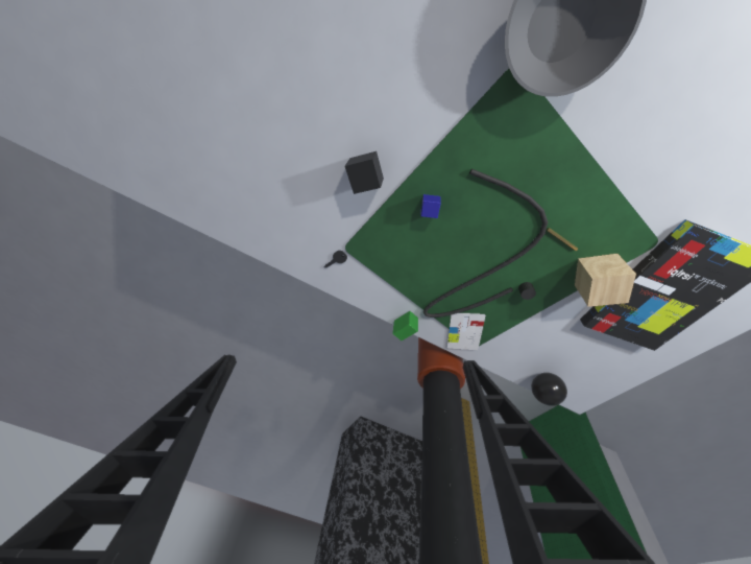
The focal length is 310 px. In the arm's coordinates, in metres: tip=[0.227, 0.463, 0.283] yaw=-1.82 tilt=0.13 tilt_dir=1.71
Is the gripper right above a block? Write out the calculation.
Block: at (364, 172)
Going straight down, the gripper lands at: (397, 164)
Error right in the image ≈ -0.036 m
Error up in the image ≈ -0.002 m
Image right, in the arm's axes = (cos(yaw), sin(yaw)) = (cos(-1.82), sin(-1.82)) = (-0.247, -0.969)
Image up, in the arm's axes = (-sin(yaw), cos(yaw)) = (0.969, -0.247)
Move = error right · image right + error up · image up = -0.036 · (-0.247, -0.969) + (-0.002) · (0.969, -0.247) = (0.007, 0.035) m
Target = tip + move = (0.227, 0.463) + (0.007, 0.035) = (0.234, 0.498) m
Length of the move = √(0.007² + 0.035²) = 0.036 m
Lined up (within 0.02 m)? 0.036 ≥ 0.02, so no
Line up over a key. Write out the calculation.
Key: at (337, 258)
Going straight down, the gripper lands at: (397, 164)
Error right in the image ≈ -0.082 m
Error up in the image ≈ -0.144 m
Image right, in the arm's axes = (cos(yaw), sin(yaw)) = (cos(-1.82), sin(-1.82)) = (-0.247, -0.969)
Image up, in the arm's axes = (-sin(yaw), cos(yaw)) = (0.969, -0.247)
Move = error right · image right + error up · image up = -0.082 · (-0.247, -0.969) + (-0.144) · (0.969, -0.247) = (-0.119, 0.115) m
Target = tip + move = (0.227, 0.463) + (-0.119, 0.115) = (0.108, 0.578) m
Length of the move = √((-0.119)² + 0.115²) = 0.165 m
Lined up already (within 0.02 m)? 0.165 ≥ 0.02, so no
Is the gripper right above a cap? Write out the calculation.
Cap: at (527, 290)
Going straight down, the gripper lands at: (397, 164)
Error right in the image ≈ 0.200 m
Error up in the image ≈ -0.161 m
Image right, in the arm's axes = (cos(yaw), sin(yaw)) = (cos(-1.82), sin(-1.82)) = (-0.247, -0.969)
Image up, in the arm's axes = (-sin(yaw), cos(yaw)) = (0.969, -0.247)
Move = error right · image right + error up · image up = 0.200 · (-0.247, -0.969) + (-0.161) · (0.969, -0.247) = (-0.205, -0.154) m
Target = tip + move = (0.227, 0.463) + (-0.205, -0.154) = (0.022, 0.309) m
Length of the move = √((-0.205)² + (-0.154)²) = 0.256 m
Lined up (within 0.02 m)? 0.256 ≥ 0.02, so no
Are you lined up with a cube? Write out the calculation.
Cube: at (431, 206)
Going straight down, the gripper lands at: (397, 164)
Error right in the image ≈ 0.046 m
Error up in the image ≈ -0.041 m
Image right, in the arm's axes = (cos(yaw), sin(yaw)) = (cos(-1.82), sin(-1.82)) = (-0.247, -0.969)
Image up, in the arm's axes = (-sin(yaw), cos(yaw)) = (0.969, -0.247)
Move = error right · image right + error up · image up = 0.046 · (-0.247, -0.969) + (-0.041) · (0.969, -0.247) = (-0.051, -0.034) m
Target = tip + move = (0.227, 0.463) + (-0.051, -0.034) = (0.176, 0.429) m
Length of the move = √((-0.051)² + (-0.034)²) = 0.061 m
Lined up (within 0.02 m)? 0.061 ≥ 0.02, so no
